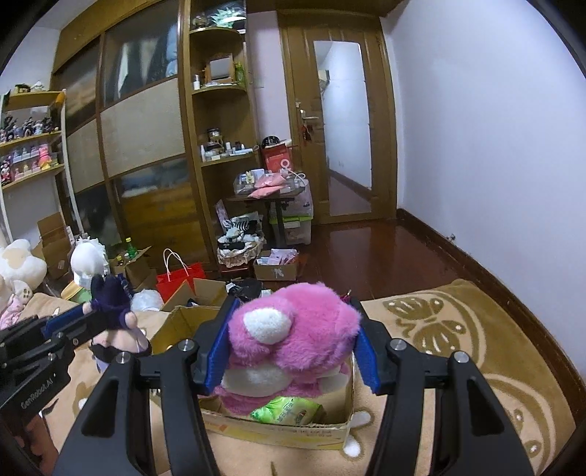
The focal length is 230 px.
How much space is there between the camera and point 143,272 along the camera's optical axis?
3.546ft

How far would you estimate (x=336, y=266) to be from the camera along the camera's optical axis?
1.394 metres

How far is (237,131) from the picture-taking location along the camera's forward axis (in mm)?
1293

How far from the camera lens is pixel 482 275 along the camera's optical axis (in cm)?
93.4

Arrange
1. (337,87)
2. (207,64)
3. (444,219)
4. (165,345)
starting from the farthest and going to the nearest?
1. (337,87)
2. (444,219)
3. (207,64)
4. (165,345)

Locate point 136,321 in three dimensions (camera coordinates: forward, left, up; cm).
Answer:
(13.9, 12.2, -6.2)

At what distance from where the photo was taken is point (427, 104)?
117.8 centimetres

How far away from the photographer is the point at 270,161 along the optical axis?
1.563 meters

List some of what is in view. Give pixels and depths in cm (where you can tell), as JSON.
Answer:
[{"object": "open brown box", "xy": [278, 428], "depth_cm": 14.1}, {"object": "fluffy pink plush bear", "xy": [293, 341], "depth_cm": 8.7}, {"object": "green packet", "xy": [286, 410]}]

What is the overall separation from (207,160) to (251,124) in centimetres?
38.7

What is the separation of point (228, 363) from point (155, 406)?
11.51 inches

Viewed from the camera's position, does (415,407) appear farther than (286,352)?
No

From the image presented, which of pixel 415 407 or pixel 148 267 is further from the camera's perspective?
pixel 148 267

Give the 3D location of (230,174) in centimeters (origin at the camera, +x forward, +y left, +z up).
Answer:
(138.1, 39.6, 44.4)

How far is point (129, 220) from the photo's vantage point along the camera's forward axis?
1.304 m

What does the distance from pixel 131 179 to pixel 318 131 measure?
1.441 m

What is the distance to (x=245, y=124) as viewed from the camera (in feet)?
4.186

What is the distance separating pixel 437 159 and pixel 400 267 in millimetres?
806
